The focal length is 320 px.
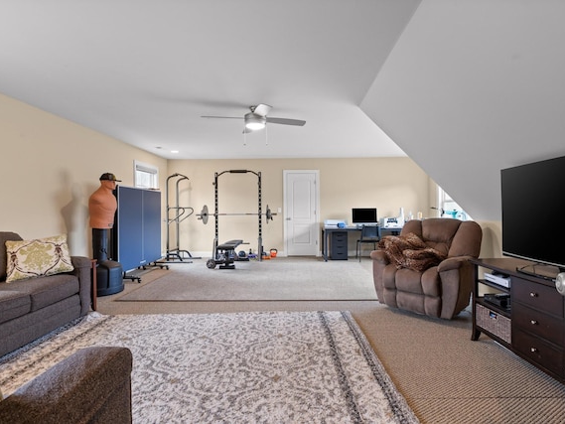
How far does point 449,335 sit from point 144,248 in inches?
192

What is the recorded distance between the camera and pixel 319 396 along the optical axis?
1.90m

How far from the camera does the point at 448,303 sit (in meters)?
3.03

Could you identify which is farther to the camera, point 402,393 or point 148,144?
point 148,144

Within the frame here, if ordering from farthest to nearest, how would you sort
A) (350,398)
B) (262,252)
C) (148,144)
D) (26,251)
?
1. (262,252)
2. (148,144)
3. (26,251)
4. (350,398)

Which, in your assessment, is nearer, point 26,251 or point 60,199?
point 26,251

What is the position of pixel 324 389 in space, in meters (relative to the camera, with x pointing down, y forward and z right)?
(1.10, 1.97, 0.26)

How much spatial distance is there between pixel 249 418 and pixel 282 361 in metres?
0.63

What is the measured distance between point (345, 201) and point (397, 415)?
19.6ft

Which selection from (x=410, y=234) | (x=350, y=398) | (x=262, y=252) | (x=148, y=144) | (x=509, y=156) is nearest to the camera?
(x=350, y=398)

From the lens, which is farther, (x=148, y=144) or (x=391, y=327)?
(x=148, y=144)

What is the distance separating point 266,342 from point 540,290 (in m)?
1.96

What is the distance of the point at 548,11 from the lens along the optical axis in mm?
1385

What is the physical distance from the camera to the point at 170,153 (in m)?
6.77

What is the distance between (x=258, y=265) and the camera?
6.31 m

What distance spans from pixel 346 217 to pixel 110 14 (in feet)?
20.5

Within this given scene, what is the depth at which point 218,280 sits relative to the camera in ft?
16.5

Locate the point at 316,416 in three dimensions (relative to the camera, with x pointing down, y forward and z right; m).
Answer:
(1.11, 1.72, 0.18)

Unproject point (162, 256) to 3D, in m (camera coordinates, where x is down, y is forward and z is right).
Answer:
(0.98, 6.99, -2.64)

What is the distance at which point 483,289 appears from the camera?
368 cm

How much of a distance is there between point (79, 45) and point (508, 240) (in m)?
3.63

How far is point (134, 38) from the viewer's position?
224 cm

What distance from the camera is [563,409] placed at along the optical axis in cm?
178
